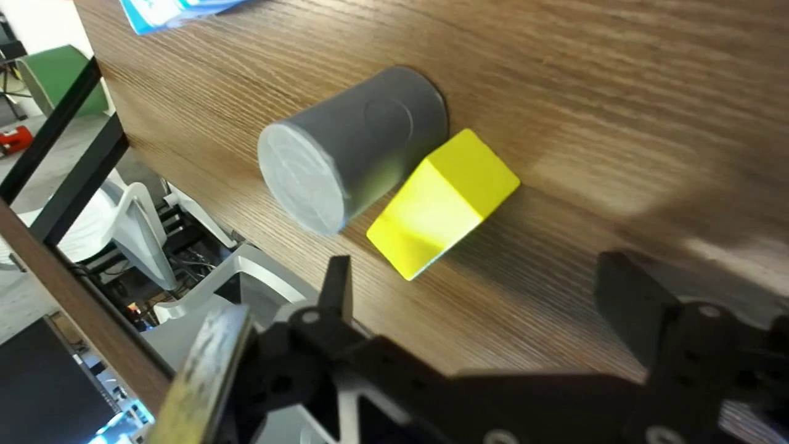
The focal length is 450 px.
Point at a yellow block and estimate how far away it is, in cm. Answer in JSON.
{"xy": [441, 203], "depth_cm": 16.0}
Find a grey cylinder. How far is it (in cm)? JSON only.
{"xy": [376, 135], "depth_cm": 15.1}
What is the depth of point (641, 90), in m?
0.13
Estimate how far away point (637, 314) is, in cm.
13.5
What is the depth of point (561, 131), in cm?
15.0
